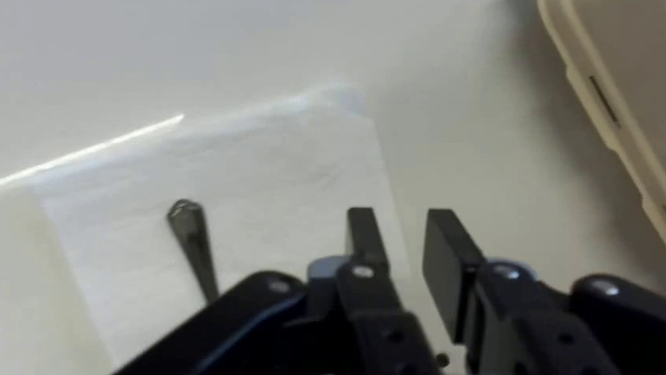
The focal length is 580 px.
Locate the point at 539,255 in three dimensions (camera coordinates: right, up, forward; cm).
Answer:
(12.4, -4.1, 36.1)

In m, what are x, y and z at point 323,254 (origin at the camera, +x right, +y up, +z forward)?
(-0.006, -0.039, 0.336)

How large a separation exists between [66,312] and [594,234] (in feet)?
1.030

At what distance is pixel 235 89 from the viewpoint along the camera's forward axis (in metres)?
0.303

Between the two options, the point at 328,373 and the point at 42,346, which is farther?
the point at 42,346

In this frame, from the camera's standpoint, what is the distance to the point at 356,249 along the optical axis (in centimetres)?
14.5

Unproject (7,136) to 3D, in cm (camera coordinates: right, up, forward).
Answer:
(-16.8, 2.6, 28.9)

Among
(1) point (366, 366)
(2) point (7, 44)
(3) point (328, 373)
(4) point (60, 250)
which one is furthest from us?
(4) point (60, 250)

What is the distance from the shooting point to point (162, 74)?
295 millimetres

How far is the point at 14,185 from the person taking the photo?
0.974 feet

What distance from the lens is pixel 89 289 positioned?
0.318 m

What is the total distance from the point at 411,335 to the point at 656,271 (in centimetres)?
34.0

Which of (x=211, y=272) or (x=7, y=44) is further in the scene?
(x=211, y=272)

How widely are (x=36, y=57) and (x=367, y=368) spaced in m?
0.262

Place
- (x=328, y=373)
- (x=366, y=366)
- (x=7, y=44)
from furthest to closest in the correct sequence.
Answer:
(x=7, y=44) → (x=328, y=373) → (x=366, y=366)

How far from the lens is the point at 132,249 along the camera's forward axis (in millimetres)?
316

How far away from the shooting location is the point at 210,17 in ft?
0.957

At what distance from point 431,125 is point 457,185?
0.128 feet

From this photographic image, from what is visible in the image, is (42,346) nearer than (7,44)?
No

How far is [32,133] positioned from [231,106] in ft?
0.340

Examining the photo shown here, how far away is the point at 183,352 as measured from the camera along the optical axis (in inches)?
3.86

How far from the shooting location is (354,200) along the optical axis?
331 millimetres

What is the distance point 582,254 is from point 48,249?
313mm
